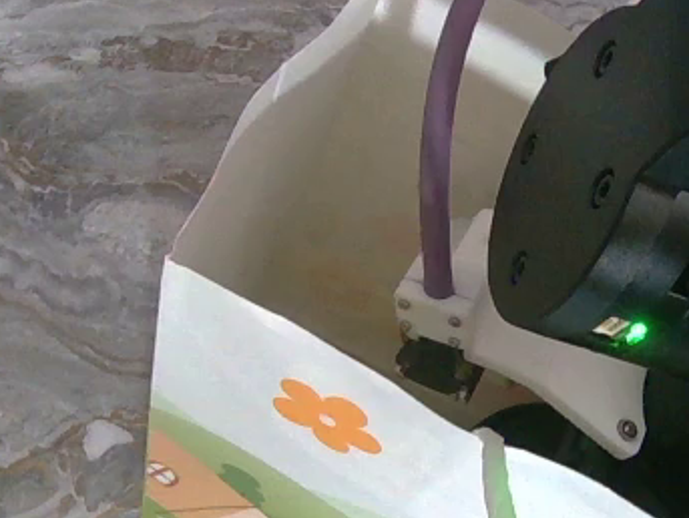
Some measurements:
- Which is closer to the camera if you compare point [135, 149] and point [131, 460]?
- Point [131, 460] is the nearer one.
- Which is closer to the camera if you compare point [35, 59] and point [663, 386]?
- Point [663, 386] is the nearer one.
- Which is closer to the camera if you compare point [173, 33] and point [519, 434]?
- Point [519, 434] is the nearer one.
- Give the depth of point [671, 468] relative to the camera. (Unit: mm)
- It's roughly 198 mm from the lens.
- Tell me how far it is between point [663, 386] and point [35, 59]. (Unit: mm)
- About 415 mm.
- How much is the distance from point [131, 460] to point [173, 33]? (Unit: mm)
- I'd say 272 mm.
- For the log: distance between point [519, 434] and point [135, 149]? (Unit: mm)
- About 317 mm, straight-line.
